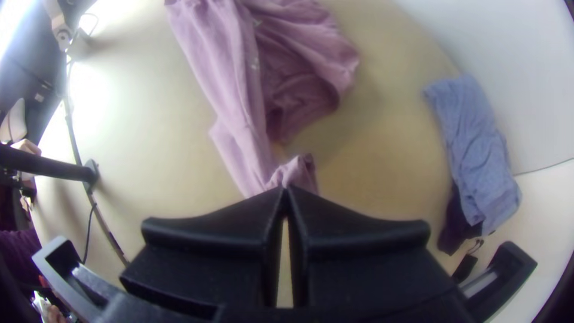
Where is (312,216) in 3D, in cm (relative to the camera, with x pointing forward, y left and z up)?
(5.7, -0.7, -2.3)

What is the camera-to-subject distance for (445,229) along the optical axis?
0.254 m

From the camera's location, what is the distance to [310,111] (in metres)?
0.287

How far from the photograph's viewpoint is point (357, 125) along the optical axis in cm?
29.1

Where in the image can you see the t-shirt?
(240,119)

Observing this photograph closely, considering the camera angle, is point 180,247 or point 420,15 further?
point 420,15

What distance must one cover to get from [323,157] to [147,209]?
27.0 centimetres

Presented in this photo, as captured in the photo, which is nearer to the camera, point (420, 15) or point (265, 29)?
point (265, 29)

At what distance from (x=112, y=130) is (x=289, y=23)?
1.173 ft

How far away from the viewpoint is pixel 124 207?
0.765ft

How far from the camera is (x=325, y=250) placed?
3.7 centimetres

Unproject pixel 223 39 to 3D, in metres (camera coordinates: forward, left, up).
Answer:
(0.246, 0.086, 0.132)

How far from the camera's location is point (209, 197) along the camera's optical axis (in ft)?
0.827

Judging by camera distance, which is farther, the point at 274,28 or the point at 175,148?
the point at 274,28

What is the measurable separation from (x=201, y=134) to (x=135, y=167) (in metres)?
0.125

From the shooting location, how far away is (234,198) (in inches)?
10.04

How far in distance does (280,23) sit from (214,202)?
0.975 feet

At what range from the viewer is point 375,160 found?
0.281m
